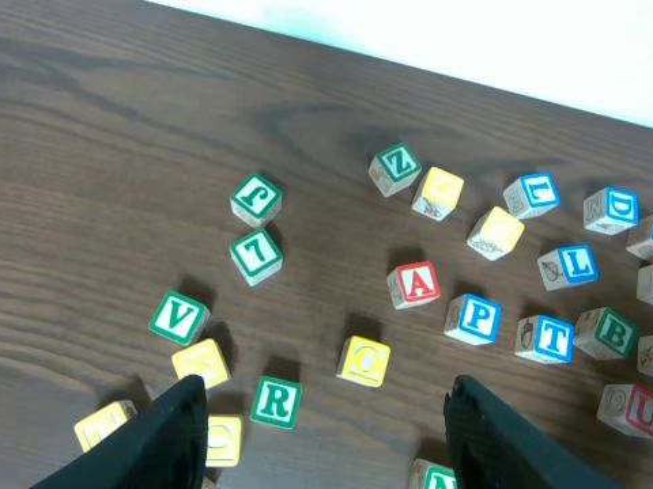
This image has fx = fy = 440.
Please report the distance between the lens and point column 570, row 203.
Around 41.5 cm.

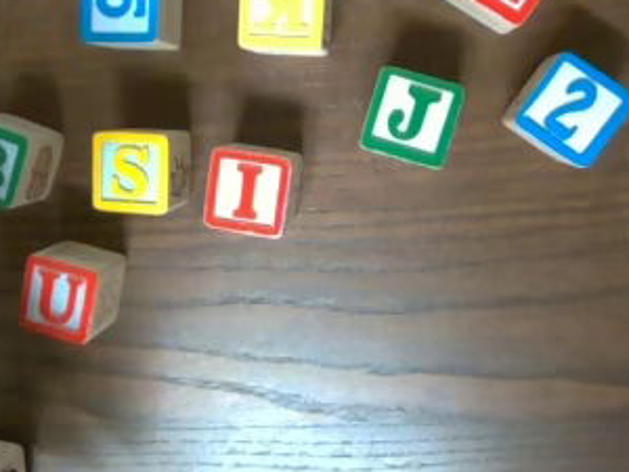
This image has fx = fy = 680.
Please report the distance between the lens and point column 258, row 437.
Around 29.8 cm.

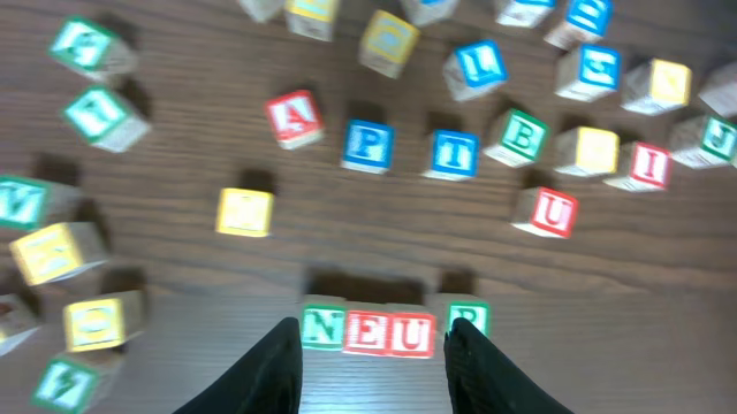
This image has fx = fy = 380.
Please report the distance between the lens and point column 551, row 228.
Around 27.0 cm.

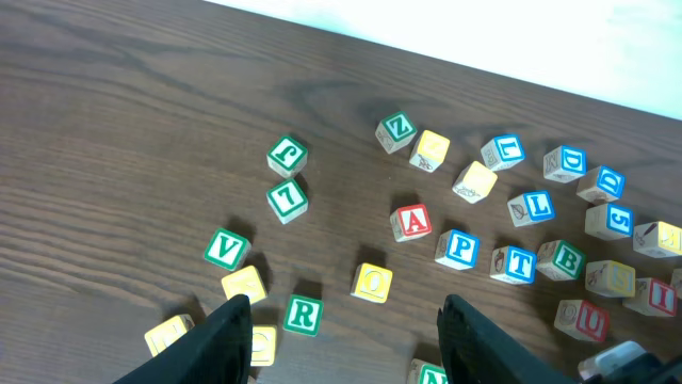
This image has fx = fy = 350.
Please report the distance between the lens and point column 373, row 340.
Around 33.0 cm.

